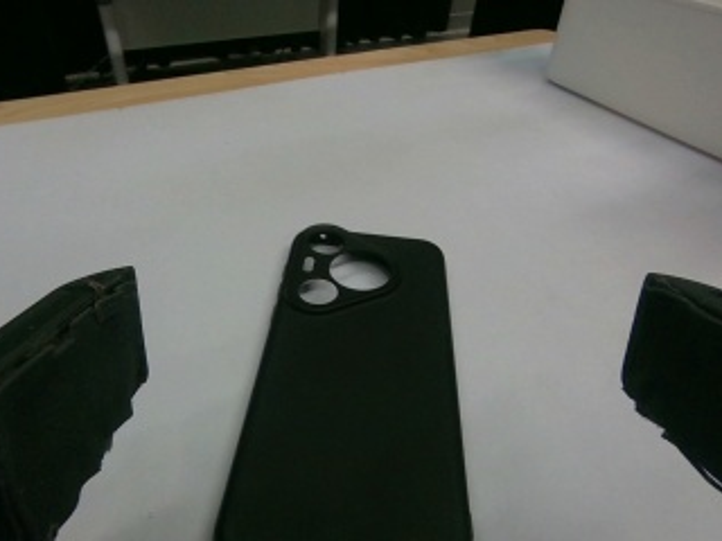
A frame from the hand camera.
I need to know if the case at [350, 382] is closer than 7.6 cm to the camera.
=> no
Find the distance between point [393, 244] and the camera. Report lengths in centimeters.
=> 25.2 cm
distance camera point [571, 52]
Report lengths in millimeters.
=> 444 mm
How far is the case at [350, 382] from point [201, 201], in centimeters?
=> 15.5 cm
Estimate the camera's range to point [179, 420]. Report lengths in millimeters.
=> 177 mm
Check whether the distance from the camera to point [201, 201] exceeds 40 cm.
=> no
